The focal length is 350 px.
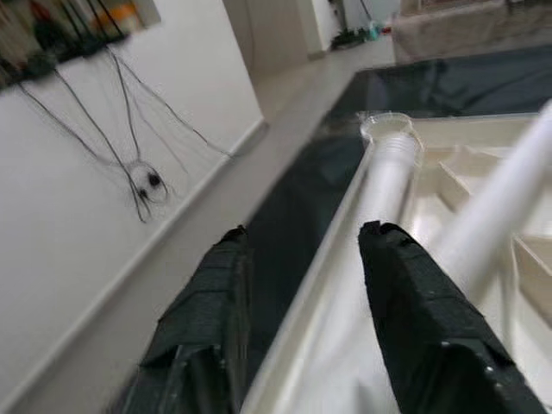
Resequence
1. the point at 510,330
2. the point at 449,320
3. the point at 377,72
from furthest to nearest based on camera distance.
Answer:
the point at 377,72, the point at 510,330, the point at 449,320

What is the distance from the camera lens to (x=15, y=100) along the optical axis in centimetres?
102.6

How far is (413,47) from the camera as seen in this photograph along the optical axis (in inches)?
34.18

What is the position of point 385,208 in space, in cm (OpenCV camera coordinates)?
(8.1, 0.3, 25.7)

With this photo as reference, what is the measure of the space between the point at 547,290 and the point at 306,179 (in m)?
0.251

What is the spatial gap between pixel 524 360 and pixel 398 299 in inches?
5.62

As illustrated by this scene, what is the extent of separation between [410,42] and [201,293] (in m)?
0.966

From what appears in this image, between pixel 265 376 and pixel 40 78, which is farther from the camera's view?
pixel 40 78

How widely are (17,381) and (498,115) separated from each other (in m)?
1.390

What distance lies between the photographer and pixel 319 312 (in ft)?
0.720

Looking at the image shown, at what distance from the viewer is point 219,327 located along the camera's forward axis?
60 millimetres

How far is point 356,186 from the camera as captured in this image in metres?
0.297

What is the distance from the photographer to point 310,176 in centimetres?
39.8

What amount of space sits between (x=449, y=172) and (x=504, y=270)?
97 millimetres

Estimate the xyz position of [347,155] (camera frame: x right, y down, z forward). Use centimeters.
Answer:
(8.3, -5.7, 40.9)

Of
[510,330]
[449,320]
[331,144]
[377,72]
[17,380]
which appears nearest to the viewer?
[449,320]

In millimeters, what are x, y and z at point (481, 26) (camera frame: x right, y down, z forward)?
(471, -407, 795)

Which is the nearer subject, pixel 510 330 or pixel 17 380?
pixel 510 330

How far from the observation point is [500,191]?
0.211 metres

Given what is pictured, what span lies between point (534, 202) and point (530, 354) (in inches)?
4.20

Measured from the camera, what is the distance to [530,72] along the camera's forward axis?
0.435 m

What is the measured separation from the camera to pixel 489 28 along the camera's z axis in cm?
79.1
